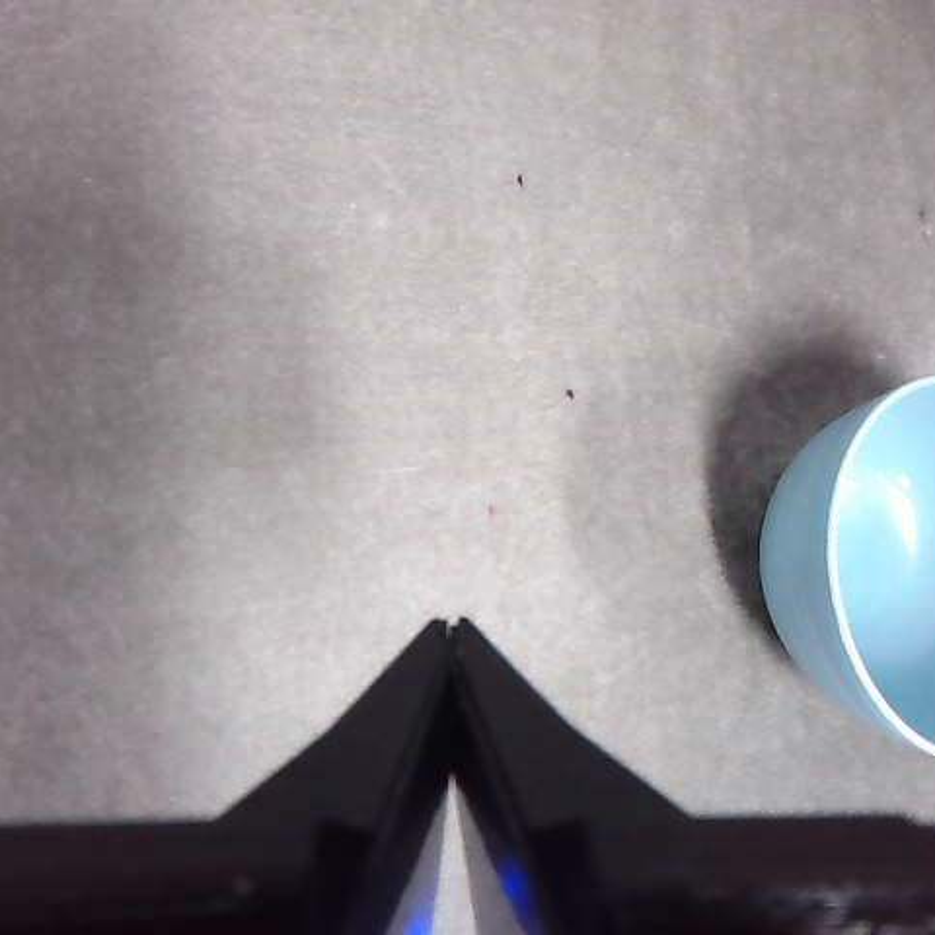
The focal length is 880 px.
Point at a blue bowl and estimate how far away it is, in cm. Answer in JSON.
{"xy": [922, 565], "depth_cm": 33.2}
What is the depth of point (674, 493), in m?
0.304
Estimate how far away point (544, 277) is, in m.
0.293
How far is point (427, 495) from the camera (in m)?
0.267
